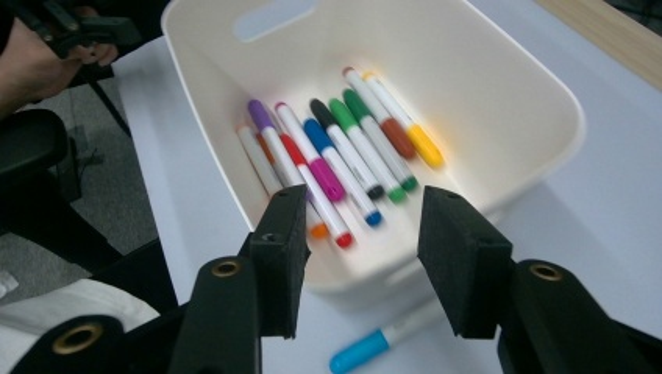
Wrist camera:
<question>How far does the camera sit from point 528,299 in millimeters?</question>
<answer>61</answer>
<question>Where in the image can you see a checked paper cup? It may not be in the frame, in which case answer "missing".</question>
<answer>missing</answer>
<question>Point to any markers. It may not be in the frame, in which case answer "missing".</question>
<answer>336,164</answer>
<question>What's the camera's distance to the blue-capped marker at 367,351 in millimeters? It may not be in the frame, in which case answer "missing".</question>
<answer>253</answer>
